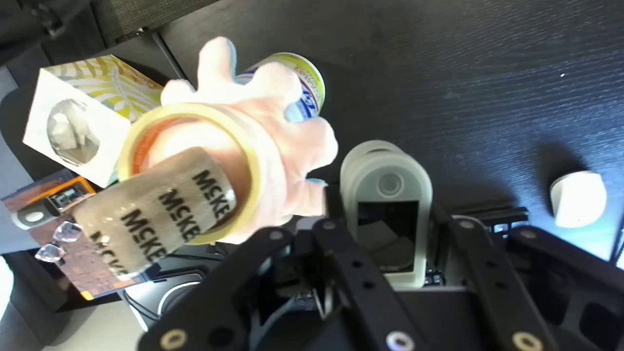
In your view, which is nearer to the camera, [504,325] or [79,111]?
[504,325]

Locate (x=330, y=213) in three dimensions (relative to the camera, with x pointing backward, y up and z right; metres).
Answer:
(-0.139, -0.015, 0.006)

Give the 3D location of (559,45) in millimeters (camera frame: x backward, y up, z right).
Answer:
(-451, 165, 308)

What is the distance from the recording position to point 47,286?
5.202ft

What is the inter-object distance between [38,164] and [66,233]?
0.134 metres

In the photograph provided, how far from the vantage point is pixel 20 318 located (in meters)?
1.448

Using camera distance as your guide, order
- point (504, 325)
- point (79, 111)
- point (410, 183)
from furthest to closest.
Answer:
point (79, 111), point (410, 183), point (504, 325)

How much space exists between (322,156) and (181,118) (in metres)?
0.113

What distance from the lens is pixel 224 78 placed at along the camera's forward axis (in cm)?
28.9

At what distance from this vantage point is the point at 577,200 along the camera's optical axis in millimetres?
507

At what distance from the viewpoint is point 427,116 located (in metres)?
0.509

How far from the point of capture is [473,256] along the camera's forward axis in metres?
0.102

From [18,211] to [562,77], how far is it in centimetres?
78.5

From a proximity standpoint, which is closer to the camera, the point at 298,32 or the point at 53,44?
the point at 298,32

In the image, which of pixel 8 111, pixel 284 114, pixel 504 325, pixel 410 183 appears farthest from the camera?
pixel 8 111

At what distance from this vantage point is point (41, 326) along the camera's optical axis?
152.9cm

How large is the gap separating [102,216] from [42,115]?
1.155 ft

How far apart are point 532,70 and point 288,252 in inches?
19.07

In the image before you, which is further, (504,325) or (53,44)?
(53,44)

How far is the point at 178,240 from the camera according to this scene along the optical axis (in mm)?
207

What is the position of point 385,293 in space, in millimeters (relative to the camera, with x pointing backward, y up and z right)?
(-86, -28, 17)

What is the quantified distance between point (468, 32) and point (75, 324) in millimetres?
2005

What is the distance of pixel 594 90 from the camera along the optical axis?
468mm
